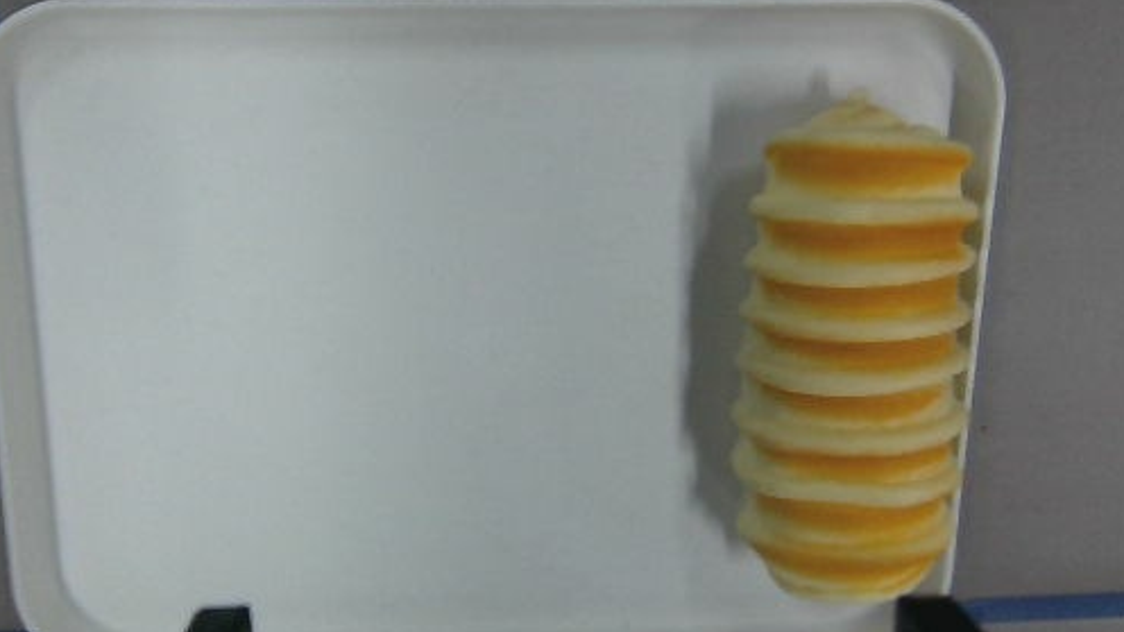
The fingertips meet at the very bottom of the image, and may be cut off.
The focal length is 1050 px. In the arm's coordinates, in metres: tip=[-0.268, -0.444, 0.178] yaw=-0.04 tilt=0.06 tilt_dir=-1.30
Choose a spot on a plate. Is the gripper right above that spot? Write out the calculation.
Plate: pixel (365, 284)
Spot straight below the gripper: (516, 329)
Gap right in the image ≈ -0.049 m
Gap up in the image ≈ 0.017 m
Image right, in the arm's axes = (cos(yaw), sin(yaw)) = (cos(-0.04), sin(-0.04)) = (0.999, -0.040)
Image up, in the arm's axes = (-sin(yaw), cos(yaw)) = (0.040, 0.999)
Move = gap right * image right + gap up * image up = -0.049 * (0.999, -0.040) + 0.017 * (0.040, 0.999) = (-0.048, 0.019) m
Goal = tip + move = (-0.268, -0.444) + (-0.048, 0.019) = (-0.316, -0.425) m
Distance to move = sqrt((-0.048)^2 + 0.019^2) = 0.052 m
Lined up (within 0.02 m)? 0.052 >= 0.02, so no
